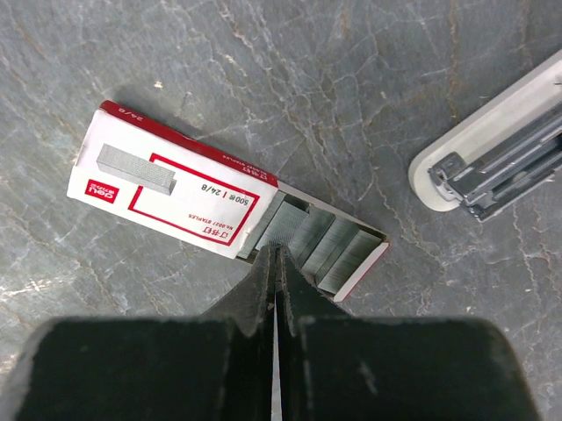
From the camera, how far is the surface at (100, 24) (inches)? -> 4.4 inches
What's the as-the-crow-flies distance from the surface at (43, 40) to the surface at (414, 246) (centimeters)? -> 17.1 centimeters
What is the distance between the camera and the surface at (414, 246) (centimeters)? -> 16.6 centimeters
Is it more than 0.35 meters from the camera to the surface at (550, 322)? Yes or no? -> no
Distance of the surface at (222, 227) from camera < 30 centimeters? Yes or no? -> yes
